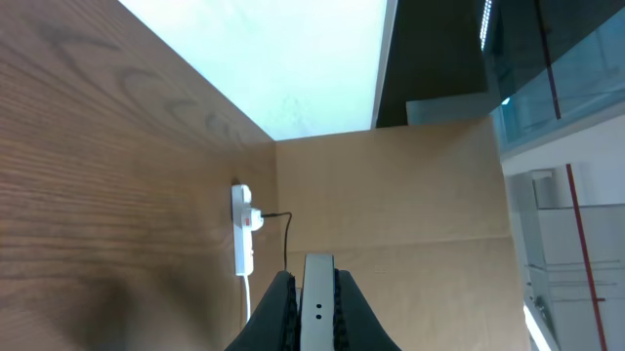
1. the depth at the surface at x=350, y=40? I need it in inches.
It's about 21.2 inches away.
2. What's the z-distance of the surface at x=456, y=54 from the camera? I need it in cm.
It's roughly 76.1 centimetres from the lens.
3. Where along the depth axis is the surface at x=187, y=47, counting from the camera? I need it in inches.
The depth is 20.7 inches.
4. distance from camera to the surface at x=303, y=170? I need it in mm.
I'd estimate 1148 millimetres.
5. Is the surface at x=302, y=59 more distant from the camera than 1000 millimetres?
nope
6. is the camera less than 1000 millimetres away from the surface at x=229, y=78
yep
